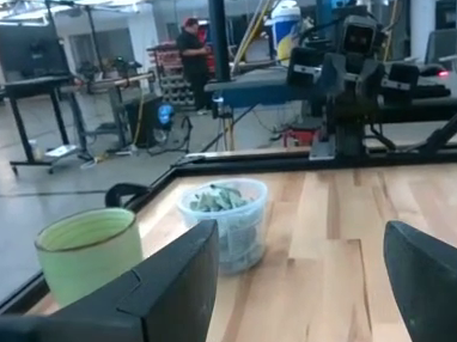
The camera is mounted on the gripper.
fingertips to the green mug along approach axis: 17.5 cm.
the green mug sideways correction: Left: 15.4 cm.
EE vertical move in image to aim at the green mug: Down.
